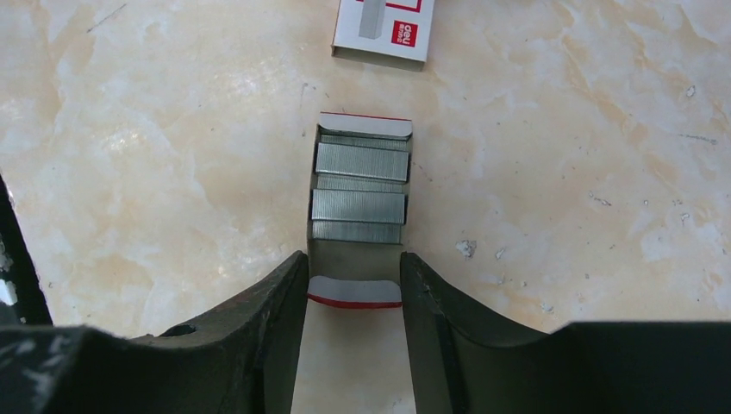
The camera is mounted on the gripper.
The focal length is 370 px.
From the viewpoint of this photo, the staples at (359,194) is 14.9 cm away.
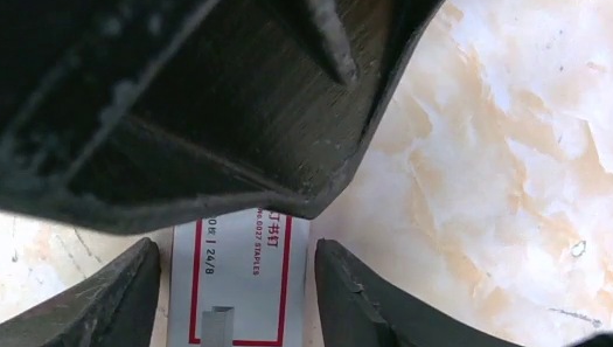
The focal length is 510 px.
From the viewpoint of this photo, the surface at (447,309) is 16.5 cm away.
